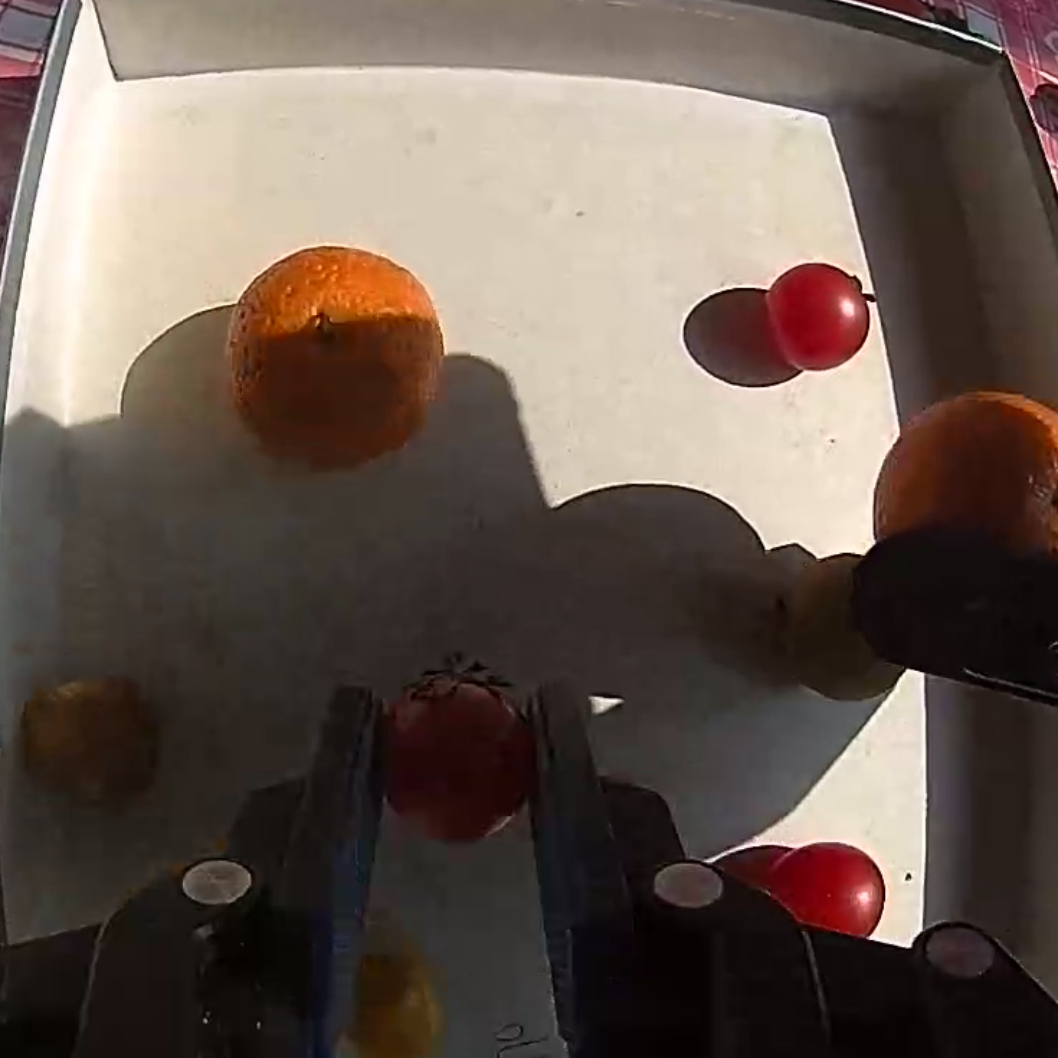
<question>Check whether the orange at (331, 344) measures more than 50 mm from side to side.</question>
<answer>no</answer>
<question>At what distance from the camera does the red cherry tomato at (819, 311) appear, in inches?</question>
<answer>6.3 in</answer>
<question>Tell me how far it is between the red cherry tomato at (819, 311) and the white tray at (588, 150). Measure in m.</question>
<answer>0.062 m</answer>
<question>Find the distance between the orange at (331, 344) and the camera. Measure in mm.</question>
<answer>136 mm</answer>
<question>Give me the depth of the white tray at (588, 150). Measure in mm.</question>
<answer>183 mm</answer>
